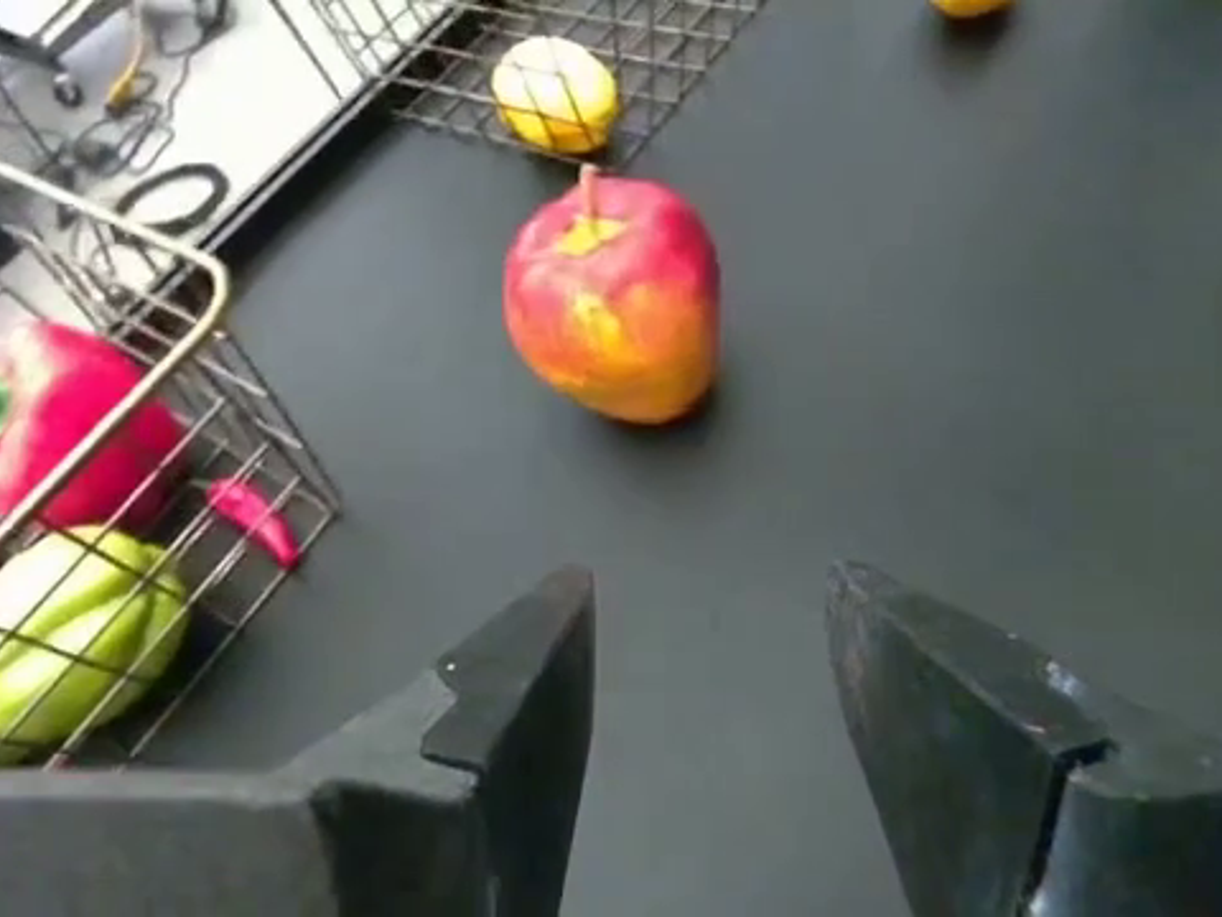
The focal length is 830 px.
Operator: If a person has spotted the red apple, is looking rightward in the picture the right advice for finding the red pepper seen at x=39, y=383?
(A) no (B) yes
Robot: A
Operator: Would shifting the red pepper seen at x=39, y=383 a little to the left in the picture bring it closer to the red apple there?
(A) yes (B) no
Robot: B
